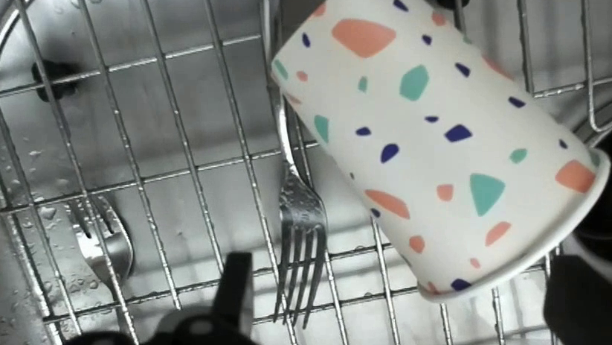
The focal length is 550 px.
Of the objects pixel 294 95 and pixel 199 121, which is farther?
pixel 199 121

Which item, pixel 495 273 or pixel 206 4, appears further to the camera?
pixel 206 4

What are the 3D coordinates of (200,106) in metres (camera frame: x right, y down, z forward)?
(-0.052, -0.032, 0.272)

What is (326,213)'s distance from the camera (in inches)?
11.31

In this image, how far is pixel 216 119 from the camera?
10.77 inches

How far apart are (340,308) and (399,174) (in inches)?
4.73

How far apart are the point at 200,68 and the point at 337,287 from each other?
136 mm

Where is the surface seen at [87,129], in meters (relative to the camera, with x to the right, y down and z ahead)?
(-0.110, -0.021, 0.274)

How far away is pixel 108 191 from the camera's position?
0.282 meters

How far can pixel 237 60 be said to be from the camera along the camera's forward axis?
0.868 ft

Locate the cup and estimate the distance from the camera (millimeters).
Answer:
[440, 137], 183 millimeters

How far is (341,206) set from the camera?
0.937 ft

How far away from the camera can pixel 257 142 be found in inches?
10.81

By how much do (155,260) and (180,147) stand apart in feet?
0.213

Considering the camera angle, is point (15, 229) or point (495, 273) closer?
point (495, 273)

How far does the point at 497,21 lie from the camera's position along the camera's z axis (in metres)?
0.261

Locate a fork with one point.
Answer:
[303,217]

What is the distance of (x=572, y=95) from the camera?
0.270m

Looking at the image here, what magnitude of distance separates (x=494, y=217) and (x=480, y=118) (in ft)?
0.109
